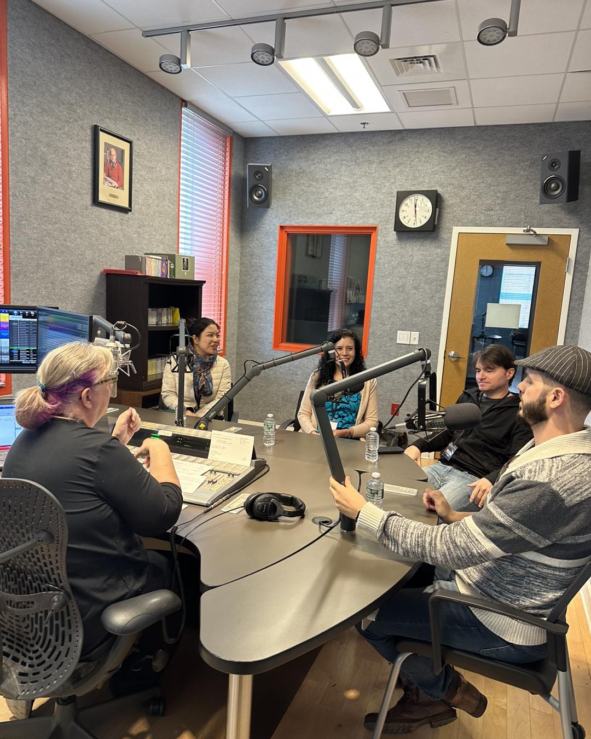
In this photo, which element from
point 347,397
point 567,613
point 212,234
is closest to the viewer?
point 567,613

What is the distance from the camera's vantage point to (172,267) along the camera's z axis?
158 inches

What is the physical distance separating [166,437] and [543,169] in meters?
3.81

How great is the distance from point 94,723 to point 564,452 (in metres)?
1.54

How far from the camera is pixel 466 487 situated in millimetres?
2486

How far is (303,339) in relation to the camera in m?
5.51

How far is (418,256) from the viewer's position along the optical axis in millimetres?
4879

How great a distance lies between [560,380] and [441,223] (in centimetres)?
374

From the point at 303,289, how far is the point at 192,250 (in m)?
1.24

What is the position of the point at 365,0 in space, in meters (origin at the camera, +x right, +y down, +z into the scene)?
(0.36, -1.92, 2.71)

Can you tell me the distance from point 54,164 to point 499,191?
140 inches

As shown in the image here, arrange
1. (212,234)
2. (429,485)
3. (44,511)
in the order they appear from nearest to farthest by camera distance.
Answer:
1. (44,511)
2. (429,485)
3. (212,234)

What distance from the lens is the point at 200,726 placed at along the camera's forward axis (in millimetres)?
1685

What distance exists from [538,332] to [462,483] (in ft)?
8.50

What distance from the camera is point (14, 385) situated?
3100 mm

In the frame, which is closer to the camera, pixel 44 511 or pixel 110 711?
pixel 44 511

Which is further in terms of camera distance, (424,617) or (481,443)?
(481,443)

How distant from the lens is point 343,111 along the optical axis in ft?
14.5

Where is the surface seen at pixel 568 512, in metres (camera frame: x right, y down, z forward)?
(0.63, 0.33, 1.21)

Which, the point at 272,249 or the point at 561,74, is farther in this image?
the point at 272,249

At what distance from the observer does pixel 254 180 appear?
521 cm

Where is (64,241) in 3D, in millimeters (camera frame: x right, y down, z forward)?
(-1475, -819, 3324)

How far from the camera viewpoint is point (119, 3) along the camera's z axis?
2.88 meters
